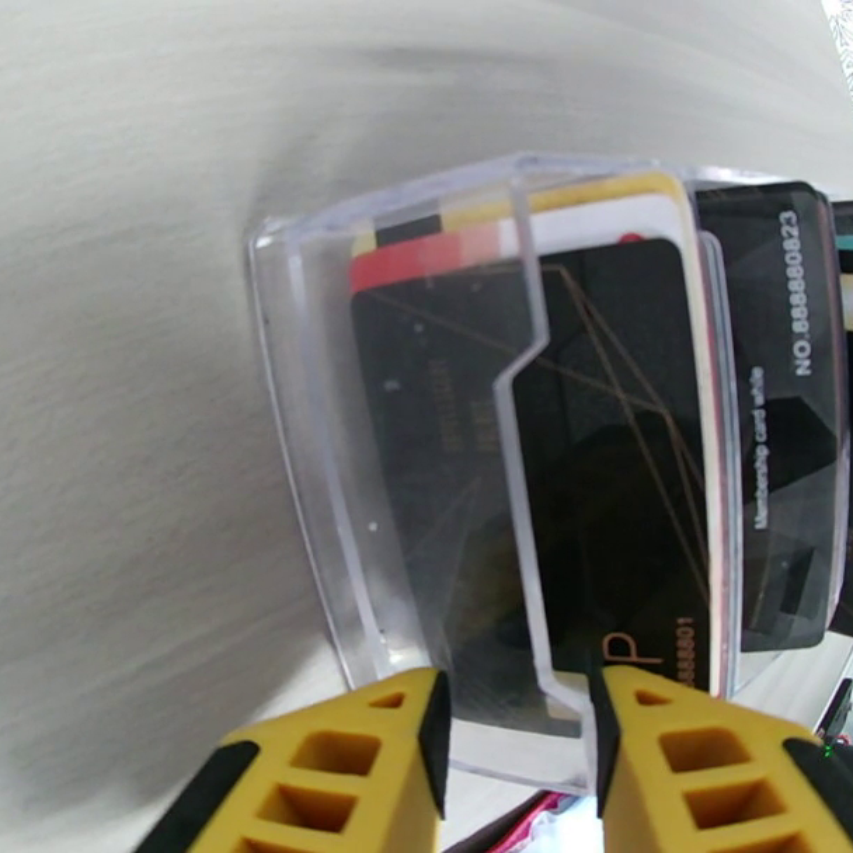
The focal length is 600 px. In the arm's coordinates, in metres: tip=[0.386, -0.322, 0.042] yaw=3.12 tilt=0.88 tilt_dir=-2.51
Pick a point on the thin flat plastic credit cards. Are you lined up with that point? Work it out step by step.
Thin flat plastic credit cards: pixel (622, 465)
Spot straight below the gripper: (511, 708)
Offset right in the image: about 0.000 m
Offset up in the image: about 0.043 m
Image right, in the arm's axes = (cos(yaw), sin(yaw)) = (cos(3.12), sin(3.12)) = (-1.000, 0.022)
Image up, in the arm's axes = (-sin(yaw), cos(yaw)) = (-0.022, -1.000)
Move = offset right * image right + offset up * image up = 0.000 * (-1.000, 0.022) + 0.043 * (-0.022, -1.000) = (-0.001, -0.043) m
Goal = tip + move = (0.386, -0.322) + (-0.001, -0.043) = (0.385, -0.365) m
Distance to move = sqrt((-0.001)^2 + (-0.043)^2) = 0.043 m
Lined up (within 0.02 m)? 0.043 >= 0.02, so no
